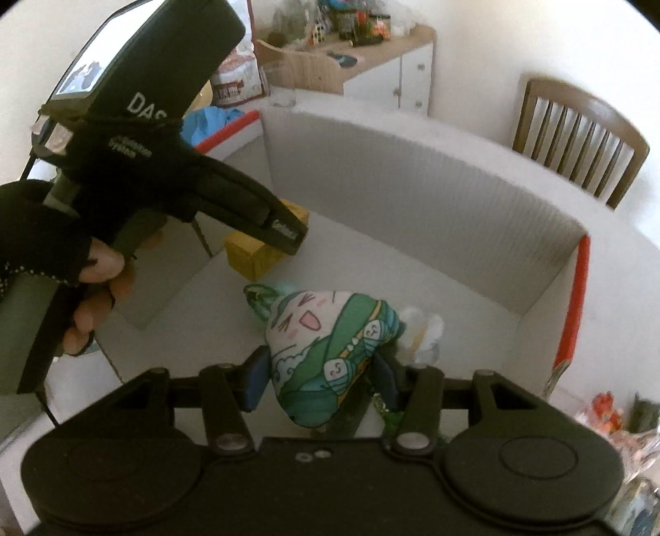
Tell me the distance from the viewpoint to pixel (574, 372).

It's about 18.8 cm away.

What's the range from the camera to pixel (449, 245)?

Maybe 22.3 cm.

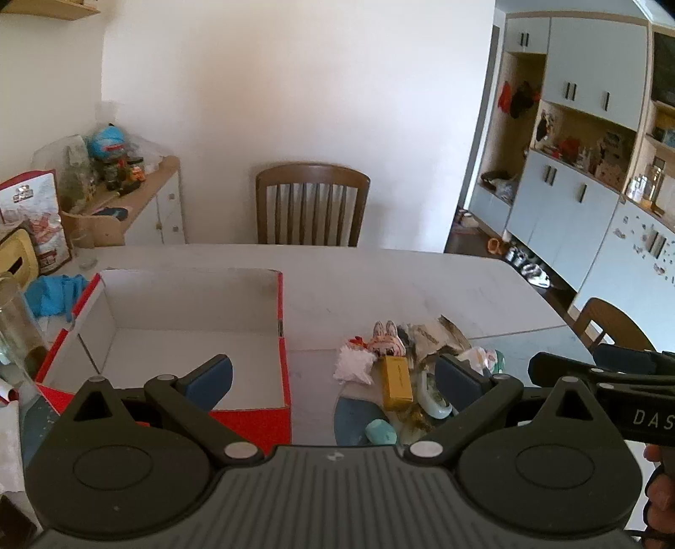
Tell me the distance from the viewpoint to pixel (198, 66).

It's about 89.6 cm away.

What's the range from the camera to pixel (288, 78)?

Maybe 100.4 cm.

